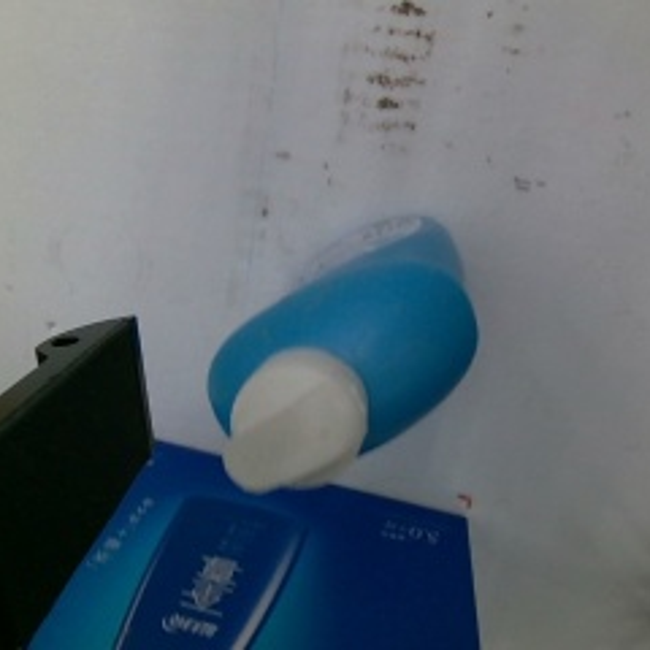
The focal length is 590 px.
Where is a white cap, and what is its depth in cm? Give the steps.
Pixel: (299, 410)
Edges: (295, 350), (295, 486)
Apparent size = 486 - 350 = 136 px
True size ~ 3.3 cm
Depth = focal length * true size / apparent size = 590 * 3.3 / 136 = 14.3 cm
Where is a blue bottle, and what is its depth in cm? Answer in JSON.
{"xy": [348, 358], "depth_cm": 15.5}
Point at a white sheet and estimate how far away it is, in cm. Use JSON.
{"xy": [161, 142], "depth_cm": 31.3}
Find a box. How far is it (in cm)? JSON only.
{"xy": [220, 567], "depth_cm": 26.8}
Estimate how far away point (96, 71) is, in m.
0.307
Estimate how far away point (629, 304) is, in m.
0.314
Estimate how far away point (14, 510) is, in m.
0.065
